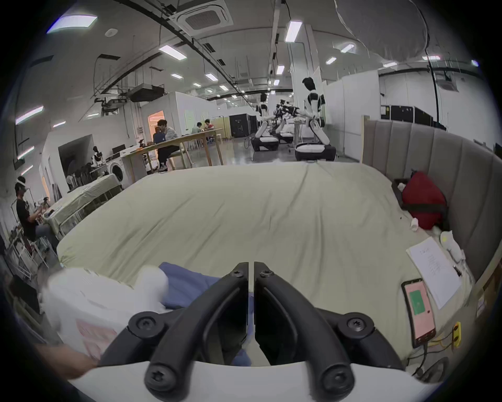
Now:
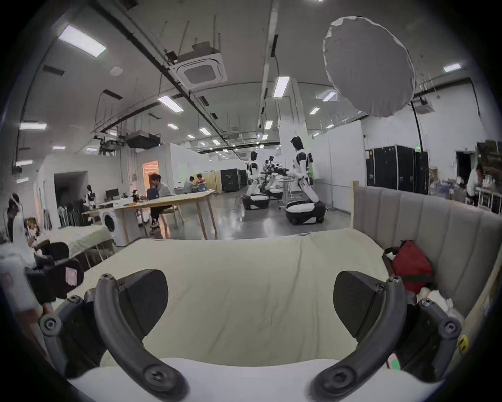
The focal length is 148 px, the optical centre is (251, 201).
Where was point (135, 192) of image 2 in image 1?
[141, 141]
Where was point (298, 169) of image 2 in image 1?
[309, 109]
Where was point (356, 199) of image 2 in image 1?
[366, 134]
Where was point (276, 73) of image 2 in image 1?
[287, 18]
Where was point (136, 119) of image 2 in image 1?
[136, 73]
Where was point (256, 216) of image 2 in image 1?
[265, 157]
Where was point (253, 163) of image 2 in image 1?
[263, 104]
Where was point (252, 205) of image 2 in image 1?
[261, 146]
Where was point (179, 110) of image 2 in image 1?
[182, 57]
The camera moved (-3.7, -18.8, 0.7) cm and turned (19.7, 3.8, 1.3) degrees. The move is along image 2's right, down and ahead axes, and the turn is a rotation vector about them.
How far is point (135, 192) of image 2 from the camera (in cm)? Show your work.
In image 1: (141, 141)
Lens distortion: too large to triangulate
Depth by eye ≈ 327.6 cm
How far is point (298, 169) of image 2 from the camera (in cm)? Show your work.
In image 1: (309, 109)
Lens distortion: too large to triangulate
Depth by eye ≈ 239.6 cm
